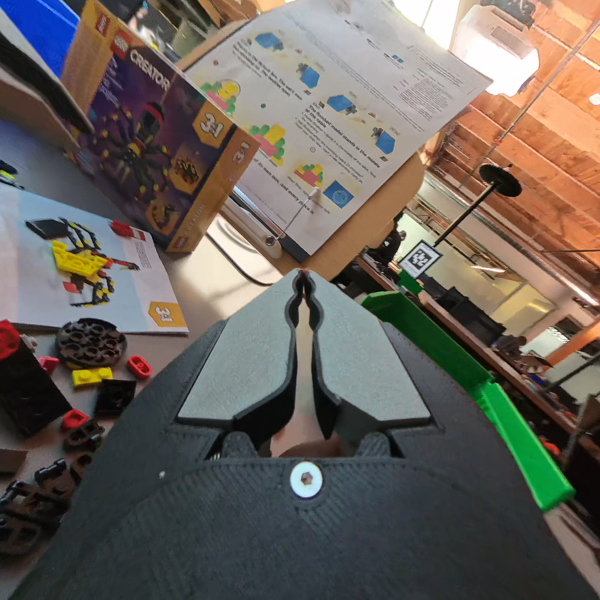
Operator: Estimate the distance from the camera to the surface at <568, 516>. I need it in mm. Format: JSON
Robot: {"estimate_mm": 385}
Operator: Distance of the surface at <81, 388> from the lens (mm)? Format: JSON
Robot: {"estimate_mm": 137}
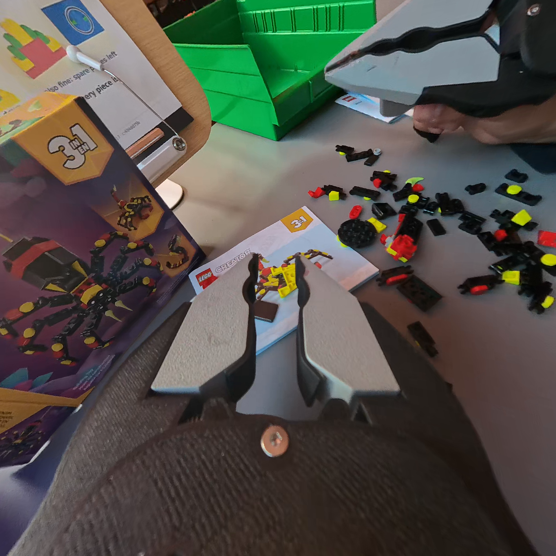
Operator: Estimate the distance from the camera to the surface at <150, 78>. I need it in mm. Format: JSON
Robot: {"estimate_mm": 215}
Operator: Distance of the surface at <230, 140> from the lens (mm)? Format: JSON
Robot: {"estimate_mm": 350}
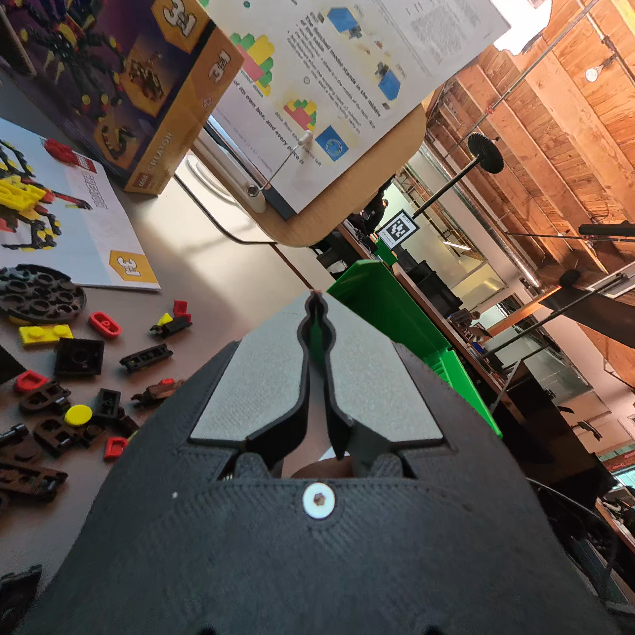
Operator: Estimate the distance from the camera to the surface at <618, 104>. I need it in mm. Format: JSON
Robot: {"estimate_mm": 2827}
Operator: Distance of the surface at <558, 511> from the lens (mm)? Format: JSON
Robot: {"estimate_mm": 543}
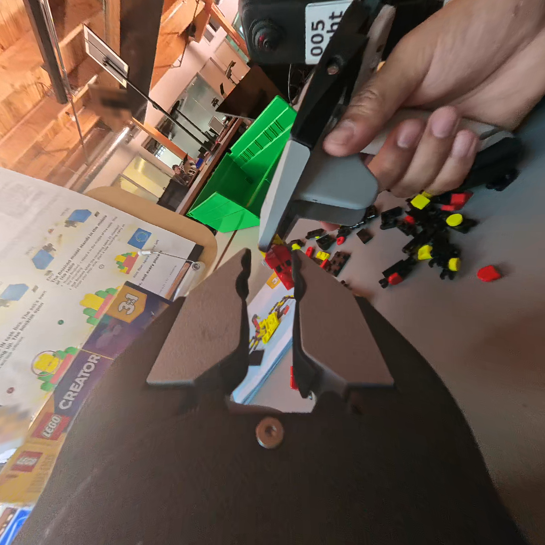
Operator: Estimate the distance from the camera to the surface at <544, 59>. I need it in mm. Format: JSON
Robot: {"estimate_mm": 109}
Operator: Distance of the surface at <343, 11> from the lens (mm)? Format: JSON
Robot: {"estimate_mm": 146}
